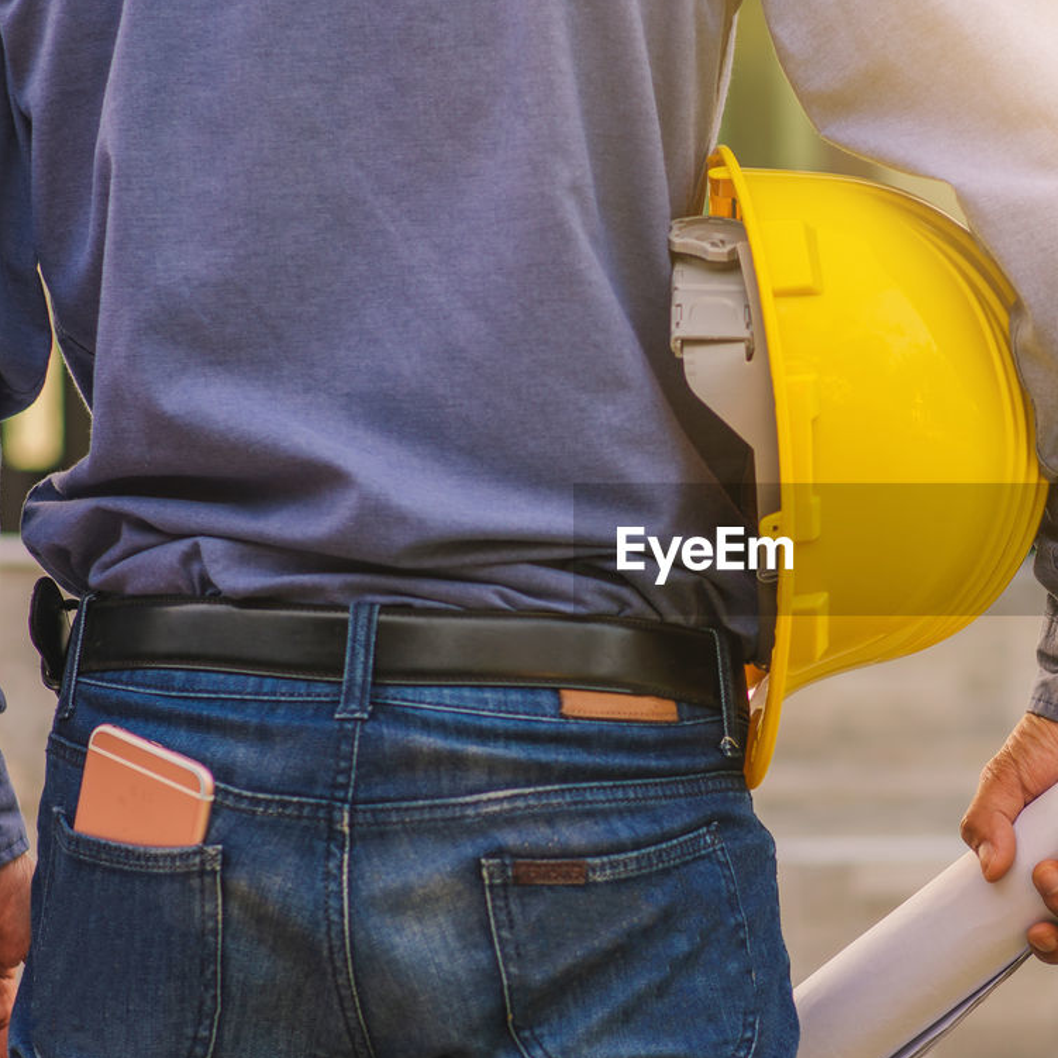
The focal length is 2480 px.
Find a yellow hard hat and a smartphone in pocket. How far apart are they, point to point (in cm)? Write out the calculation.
Yellow hard hat: at (855, 414), depth ≈ 121.8 cm
Smartphone in pocket: at (141, 791), depth ≈ 112.7 cm
Offset across the image ≈ 37.0 cm
Depth offset = 121.8 - 112.7 = 9.1 cm
Total distance = sqrt(offset across the image^2 + depth offset^2) = sqrt(37.0^2 + 9.1^2) = 38.1 cm
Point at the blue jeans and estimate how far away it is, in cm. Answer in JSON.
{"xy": [406, 926], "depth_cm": 110.3}
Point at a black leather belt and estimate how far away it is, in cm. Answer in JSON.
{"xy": [393, 643], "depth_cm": 111.8}
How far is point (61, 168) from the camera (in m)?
1.22
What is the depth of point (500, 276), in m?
1.14
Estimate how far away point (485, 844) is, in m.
1.11
